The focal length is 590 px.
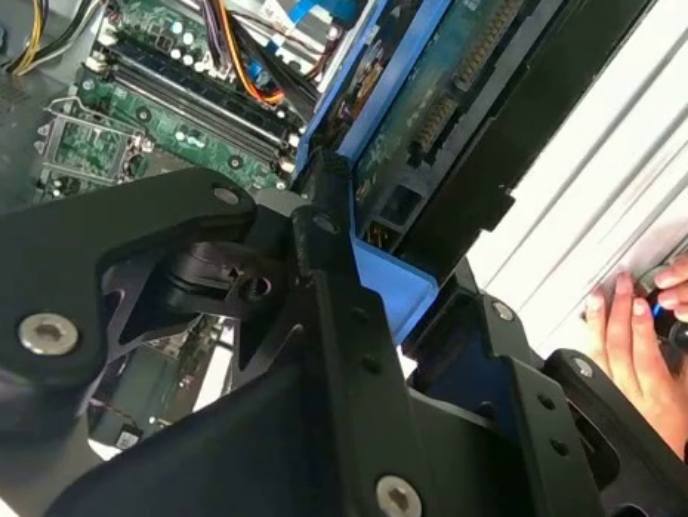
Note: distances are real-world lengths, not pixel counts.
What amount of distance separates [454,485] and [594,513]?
19 millimetres

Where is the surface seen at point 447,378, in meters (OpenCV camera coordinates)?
(0.022, 0.026, 0.126)

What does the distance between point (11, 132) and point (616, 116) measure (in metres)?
0.426

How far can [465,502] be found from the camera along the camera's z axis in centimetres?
7.9

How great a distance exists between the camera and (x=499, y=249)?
19.64 inches

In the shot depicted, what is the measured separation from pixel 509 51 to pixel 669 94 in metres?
0.390

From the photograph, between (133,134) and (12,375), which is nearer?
(12,375)

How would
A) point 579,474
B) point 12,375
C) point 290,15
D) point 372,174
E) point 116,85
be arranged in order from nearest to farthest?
point 12,375
point 579,474
point 372,174
point 290,15
point 116,85

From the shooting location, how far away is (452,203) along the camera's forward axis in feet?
0.413

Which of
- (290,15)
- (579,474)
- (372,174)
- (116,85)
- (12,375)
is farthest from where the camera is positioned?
(116,85)

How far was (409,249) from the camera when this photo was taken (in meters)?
0.132

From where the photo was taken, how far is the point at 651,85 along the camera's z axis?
1.397ft

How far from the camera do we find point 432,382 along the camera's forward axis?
0.131 meters

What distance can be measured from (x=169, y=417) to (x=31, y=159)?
217 mm

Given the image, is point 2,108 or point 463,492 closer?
point 463,492

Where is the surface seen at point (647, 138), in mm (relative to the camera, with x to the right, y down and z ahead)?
(233, -92, 446)

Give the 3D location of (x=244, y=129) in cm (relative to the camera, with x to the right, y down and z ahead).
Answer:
(-7.3, -9.5, 42.9)

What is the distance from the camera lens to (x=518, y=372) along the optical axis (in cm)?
10.3

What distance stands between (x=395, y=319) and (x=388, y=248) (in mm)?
16

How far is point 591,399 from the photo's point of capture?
11.6 cm

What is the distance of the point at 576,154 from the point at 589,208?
1.95 inches

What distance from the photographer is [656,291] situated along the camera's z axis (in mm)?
489
